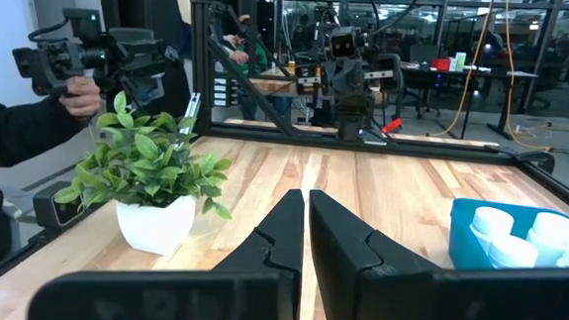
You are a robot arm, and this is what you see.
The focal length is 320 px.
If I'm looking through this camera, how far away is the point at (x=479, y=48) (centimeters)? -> 340 cm.
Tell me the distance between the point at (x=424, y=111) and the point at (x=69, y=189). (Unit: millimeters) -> Somewhere around 3905 mm.
